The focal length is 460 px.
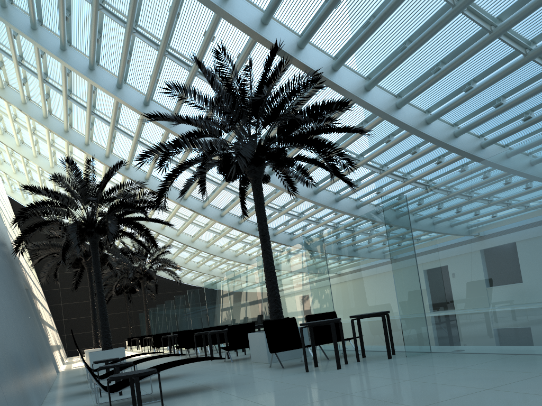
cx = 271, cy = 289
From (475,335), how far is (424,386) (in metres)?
2.33

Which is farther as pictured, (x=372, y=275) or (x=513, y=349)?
(x=372, y=275)

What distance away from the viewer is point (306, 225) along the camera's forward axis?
22383 millimetres

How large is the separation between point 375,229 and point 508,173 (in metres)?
2.89

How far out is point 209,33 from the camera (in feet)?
36.7

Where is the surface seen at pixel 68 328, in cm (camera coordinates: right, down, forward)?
(-1595, 314, 3634)

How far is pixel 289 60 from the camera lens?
10651 mm

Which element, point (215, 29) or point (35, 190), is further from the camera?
point (35, 190)

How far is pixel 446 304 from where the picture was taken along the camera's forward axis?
23.5ft

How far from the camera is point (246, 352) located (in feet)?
45.1

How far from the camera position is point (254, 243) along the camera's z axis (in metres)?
25.7

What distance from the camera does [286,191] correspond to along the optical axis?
17.1 metres

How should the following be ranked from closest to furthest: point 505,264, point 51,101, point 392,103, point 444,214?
point 505,264
point 444,214
point 392,103
point 51,101

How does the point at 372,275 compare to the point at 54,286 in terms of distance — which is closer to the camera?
the point at 372,275

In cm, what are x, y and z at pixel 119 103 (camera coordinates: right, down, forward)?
(-541, -664, 1651)

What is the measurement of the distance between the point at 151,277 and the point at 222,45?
19903mm

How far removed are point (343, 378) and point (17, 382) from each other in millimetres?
4343

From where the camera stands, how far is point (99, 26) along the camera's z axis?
1325 cm

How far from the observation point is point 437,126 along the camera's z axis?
39.5 ft

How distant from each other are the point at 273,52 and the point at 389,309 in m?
5.87

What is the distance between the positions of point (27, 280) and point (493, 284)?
17.4 meters

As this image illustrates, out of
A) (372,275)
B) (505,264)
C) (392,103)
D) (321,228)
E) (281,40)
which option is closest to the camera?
(505,264)

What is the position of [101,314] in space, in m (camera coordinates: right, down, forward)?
(-5.22, 0.80, 14.20)
